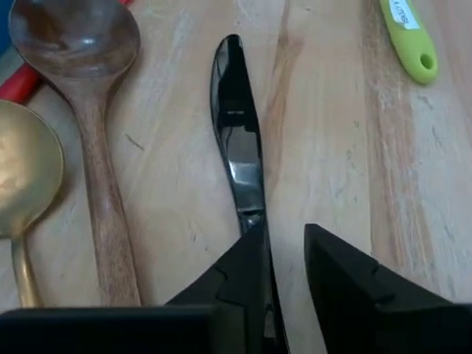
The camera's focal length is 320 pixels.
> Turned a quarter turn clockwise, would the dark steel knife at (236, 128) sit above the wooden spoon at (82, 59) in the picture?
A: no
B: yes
A
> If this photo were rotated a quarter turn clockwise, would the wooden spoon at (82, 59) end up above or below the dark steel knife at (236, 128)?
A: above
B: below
A
